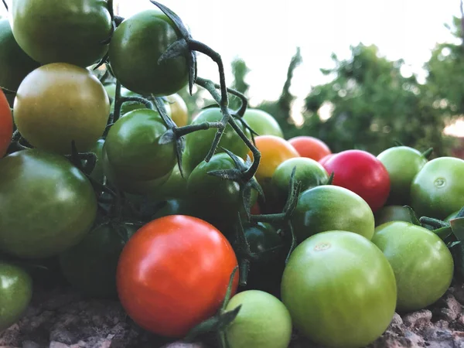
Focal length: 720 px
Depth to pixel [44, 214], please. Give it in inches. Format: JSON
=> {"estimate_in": 8.3}
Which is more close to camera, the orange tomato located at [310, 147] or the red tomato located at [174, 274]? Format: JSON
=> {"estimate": "red tomato"}
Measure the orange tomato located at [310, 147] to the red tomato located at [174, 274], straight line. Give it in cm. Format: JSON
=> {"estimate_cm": 16.8}
